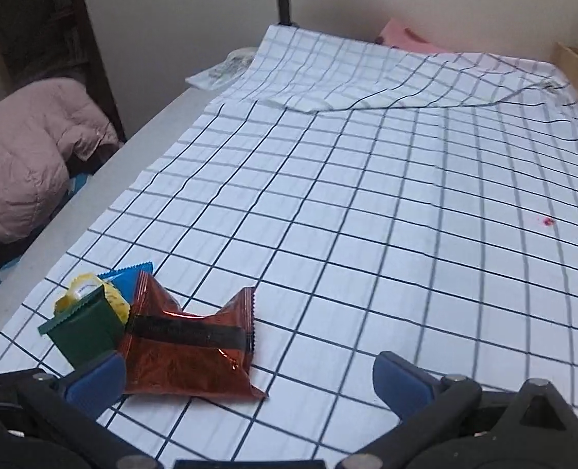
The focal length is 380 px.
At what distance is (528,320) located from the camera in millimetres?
279

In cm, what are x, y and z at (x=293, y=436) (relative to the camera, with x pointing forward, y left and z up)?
(22.8, -0.5, -13.2)

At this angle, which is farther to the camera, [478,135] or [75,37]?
[75,37]

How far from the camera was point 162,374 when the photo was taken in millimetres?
230

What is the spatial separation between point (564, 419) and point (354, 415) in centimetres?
19.1

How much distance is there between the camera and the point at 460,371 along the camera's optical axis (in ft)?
0.832

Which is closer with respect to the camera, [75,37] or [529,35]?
[529,35]

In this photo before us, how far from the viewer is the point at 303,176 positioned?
43.9 centimetres

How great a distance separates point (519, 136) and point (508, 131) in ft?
0.064

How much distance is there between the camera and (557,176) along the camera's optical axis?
0.429m

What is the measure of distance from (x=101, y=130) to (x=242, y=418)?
0.912 m

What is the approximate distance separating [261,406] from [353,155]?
0.324m

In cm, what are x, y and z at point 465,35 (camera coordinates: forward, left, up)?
(75.6, -42.7, 47.7)

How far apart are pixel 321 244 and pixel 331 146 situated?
0.592ft

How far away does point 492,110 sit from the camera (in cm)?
56.5

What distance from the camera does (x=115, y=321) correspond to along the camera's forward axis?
9.24 inches

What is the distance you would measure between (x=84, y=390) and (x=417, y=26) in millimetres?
952

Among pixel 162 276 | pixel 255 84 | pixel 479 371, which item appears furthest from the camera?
pixel 255 84

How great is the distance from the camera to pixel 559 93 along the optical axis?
1.830ft

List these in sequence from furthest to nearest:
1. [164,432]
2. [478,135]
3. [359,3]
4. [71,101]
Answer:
[71,101], [359,3], [478,135], [164,432]

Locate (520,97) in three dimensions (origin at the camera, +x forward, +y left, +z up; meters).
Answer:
(0.570, -0.421, 0.252)

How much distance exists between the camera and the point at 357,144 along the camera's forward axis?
486 mm

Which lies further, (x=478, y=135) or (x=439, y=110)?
(x=439, y=110)
